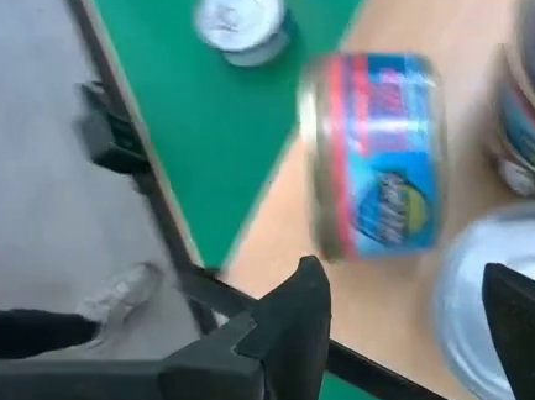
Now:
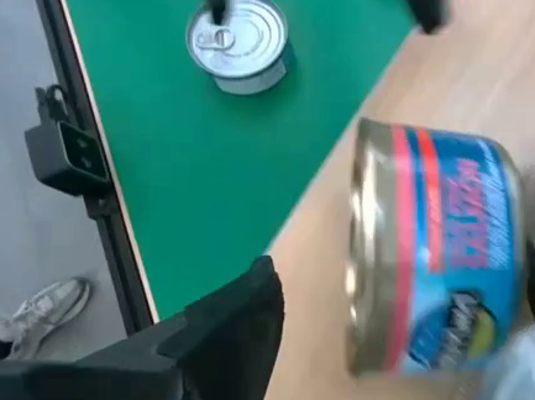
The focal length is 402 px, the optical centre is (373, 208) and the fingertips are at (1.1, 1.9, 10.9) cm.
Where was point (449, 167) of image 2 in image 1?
[374, 76]
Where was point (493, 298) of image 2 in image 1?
[416, 174]
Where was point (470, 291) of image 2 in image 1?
[395, 171]
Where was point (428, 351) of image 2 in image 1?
[372, 225]
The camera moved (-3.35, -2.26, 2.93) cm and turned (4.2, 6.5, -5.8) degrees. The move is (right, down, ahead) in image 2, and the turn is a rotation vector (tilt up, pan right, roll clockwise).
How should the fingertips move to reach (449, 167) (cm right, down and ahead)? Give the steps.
In image 1: (374, 76)
Lens distortion: small
Corrected for the turn = (374, 76) rotated by (-4.2, -6.5, 5.8) degrees = (340, 106)
Shift in x = 340 - 449 = -109 px
Pixels from centre = 340 - 373 = -33 px
Depth = (focal length * move right - pixels from centre * move ahead) / shift = (402 * (-3.35) - (-33) * 2.93) / (-109) = (-1346.7 - (-96.69)) / (-109) = -1250.01 / (-109) = 11.5 cm
Right of the camera = (x - centre x) * depth / focal length = (449 - 373) * 11.5 / 402 = 2.2 cm
Down from the camera = (y - centre y) * depth / focal length = (167 - 208) * 11.5 / 402 = -1.2 cm
Offset = (right, down, depth) - fingertips = (2.2, -1.2, 11.5) - (1.1, 1.9, 10.9) = (1.1, -3.1, 0.6) cm
Between the fingers? no
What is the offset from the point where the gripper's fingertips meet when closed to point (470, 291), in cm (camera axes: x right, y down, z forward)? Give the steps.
In image 1: (395, 171)
Lens distortion: small
Corrected for the turn = (395, 171) rotated by (-4.2, -6.5, 5.8) degrees = (352, 201)
Shift in x = 352 - 470 = -118 px
Pixels from centre = 352 - 373 = -21 px
Depth = (focal length * move right - pixels from centre * move ahead) / shift = (402 * (-3.35) - (-21) * 2.93) / (-118) = (-1346.7 - (-61.53)) / (-118) = -1285.17 / (-118) = 10.9 cm
Right of the camera = (x - centre x) * depth / focal length = (470 - 373) * 10.9 / 402 = 2.6 cm
Down from the camera = (y - centre y) * depth / focal length = (291 - 208) * 10.9 / 402 = 2.3 cm
Offset = (right, down, depth) - fingertips = (2.6, 2.3, 10.9) - (1.1, 1.9, 10.9) = (1.5, 0.4, 0.0) cm
Between the fingers? yes
